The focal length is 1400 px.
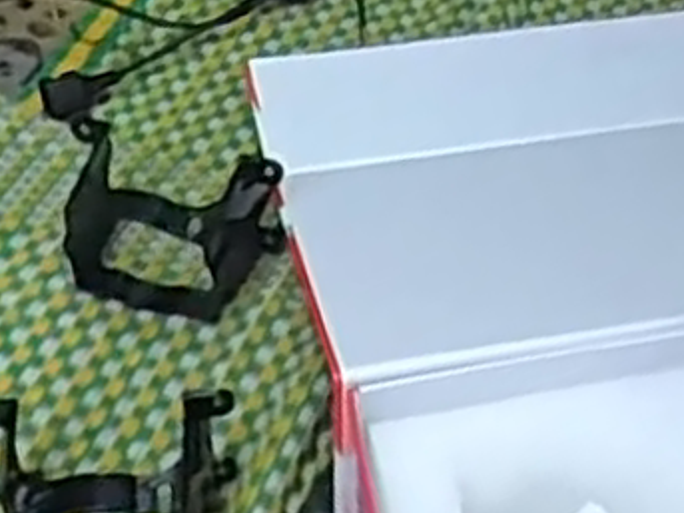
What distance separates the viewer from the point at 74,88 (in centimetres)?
81.0

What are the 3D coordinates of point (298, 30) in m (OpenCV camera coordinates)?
(-0.027, -0.141, 0.876)

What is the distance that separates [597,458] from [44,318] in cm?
29.2

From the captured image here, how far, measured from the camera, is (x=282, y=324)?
717 mm

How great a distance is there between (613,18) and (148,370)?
0.371 meters

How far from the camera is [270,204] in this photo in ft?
2.445

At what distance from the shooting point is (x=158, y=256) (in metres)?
0.748

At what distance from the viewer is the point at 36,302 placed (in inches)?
28.57

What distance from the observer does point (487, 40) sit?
85.8cm

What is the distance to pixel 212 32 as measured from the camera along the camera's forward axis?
86.9 cm

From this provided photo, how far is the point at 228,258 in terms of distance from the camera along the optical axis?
2.374ft

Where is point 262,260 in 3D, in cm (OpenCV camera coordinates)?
(-4.2, 0.2, 75.2)

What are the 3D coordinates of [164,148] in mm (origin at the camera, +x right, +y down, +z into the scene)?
(-101, -62, 806)

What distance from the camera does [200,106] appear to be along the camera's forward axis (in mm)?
829

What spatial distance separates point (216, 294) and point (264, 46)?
0.670ft
